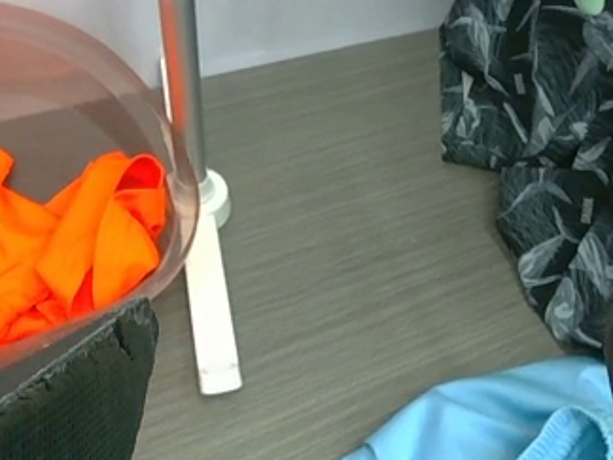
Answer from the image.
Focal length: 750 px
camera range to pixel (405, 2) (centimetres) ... 82.3
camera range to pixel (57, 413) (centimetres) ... 11.0
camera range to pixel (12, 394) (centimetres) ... 10.1
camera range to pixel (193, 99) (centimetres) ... 56.2
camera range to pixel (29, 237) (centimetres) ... 58.0
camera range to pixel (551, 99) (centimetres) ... 70.1
